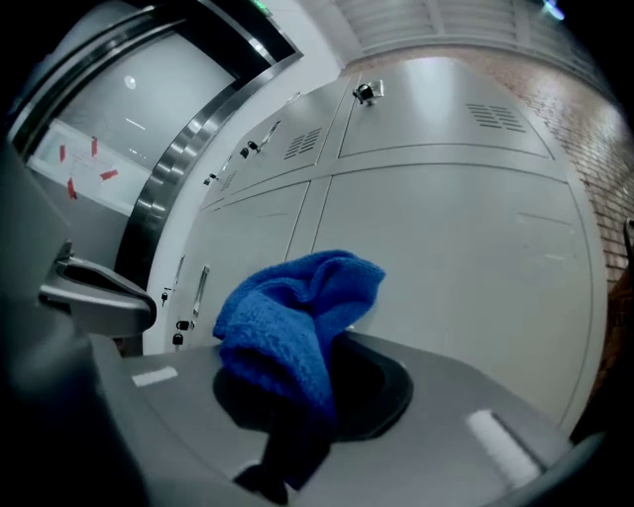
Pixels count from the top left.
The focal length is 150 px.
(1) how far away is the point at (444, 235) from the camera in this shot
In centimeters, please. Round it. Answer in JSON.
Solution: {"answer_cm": 9}
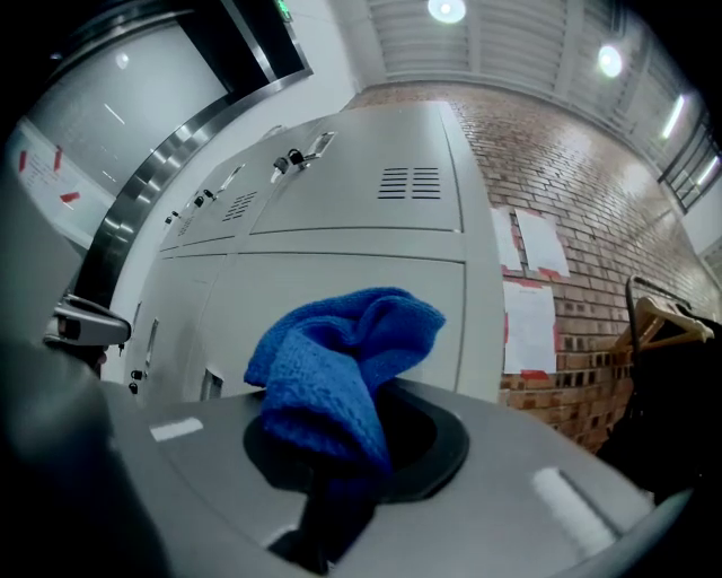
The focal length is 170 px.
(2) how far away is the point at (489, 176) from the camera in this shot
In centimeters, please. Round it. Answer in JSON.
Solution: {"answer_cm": 67}
